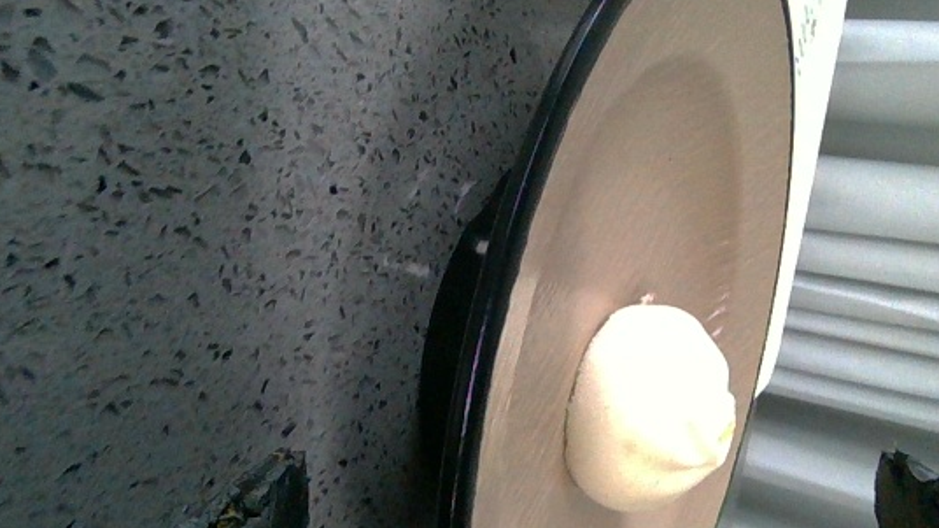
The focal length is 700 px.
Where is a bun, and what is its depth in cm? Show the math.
Location: (654, 399)
Endpoints: (625, 513), (680, 309)
Apparent size = sqrt((680 - 625)**2 + (513 - 309)**2) = 211 px
Actual size ~ 5.7 cm
Depth = focal length * actual size / apparent size = 700 * 5.7 / 211 = 18.9 cm
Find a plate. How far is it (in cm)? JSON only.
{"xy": [661, 148], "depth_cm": 20.0}
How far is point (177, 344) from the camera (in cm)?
10.6
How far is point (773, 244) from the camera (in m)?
0.267
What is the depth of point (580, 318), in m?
0.183
